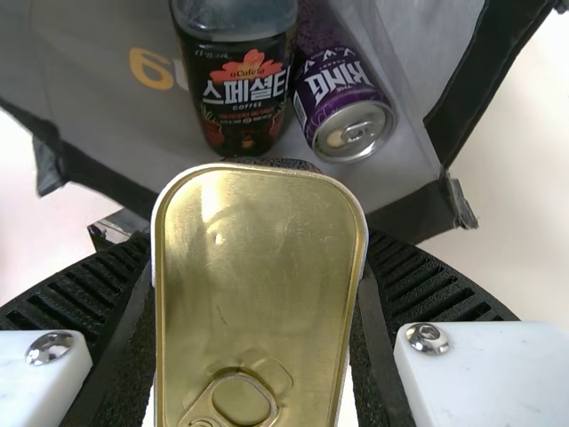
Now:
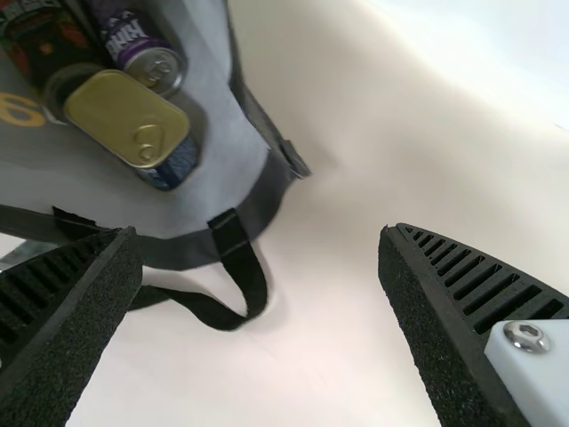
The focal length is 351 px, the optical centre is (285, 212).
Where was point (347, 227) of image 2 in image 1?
[468, 265]
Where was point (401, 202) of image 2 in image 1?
[533, 250]
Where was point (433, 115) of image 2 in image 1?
out of view
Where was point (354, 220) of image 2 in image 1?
[477, 258]
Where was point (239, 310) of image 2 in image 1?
hidden
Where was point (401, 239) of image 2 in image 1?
on the gripper
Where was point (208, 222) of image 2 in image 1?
hidden
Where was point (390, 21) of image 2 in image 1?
[551, 41]
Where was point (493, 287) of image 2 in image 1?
on the gripper
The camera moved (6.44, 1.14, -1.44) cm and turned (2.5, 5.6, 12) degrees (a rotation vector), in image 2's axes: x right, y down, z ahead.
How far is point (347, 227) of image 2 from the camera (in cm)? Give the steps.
Match in image 1: (468, 265)
Lens distortion: small
Without the rotation = (468, 265) rotated by (-2.5, -5.6, -12) degrees = (436, 244)
Parallax in x = 436 − 347 = 89 px
Pixels from centre = 436 − 285 = 151 px
Depth = (focal length × move right − pixels from centre × move ahead) / parallax = (351 × 6.44 − 151 × (-1.44)) / 89 = (2260.44 − (-217.44)) / 89 = 2477.88 / 89 = 27.8 cm
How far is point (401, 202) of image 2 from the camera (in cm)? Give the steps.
Match in image 1: (533, 250)
Lens distortion: small
Without the rotation = (533, 250) rotated by (-2.5, -5.6, -12) degrees = (489, 217)
Parallax in x = 489 − 401 = 88 px
Pixels from centre = 489 − 285 = 204 px
Depth = (focal length × move right − pixels from centre × move ahead) / parallax = (351 × 6.44 − 204 × (-1.44)) / 88 = (2260.44 − (-293.76)) / 88 = 2554.2 / 88 = 29.0 cm
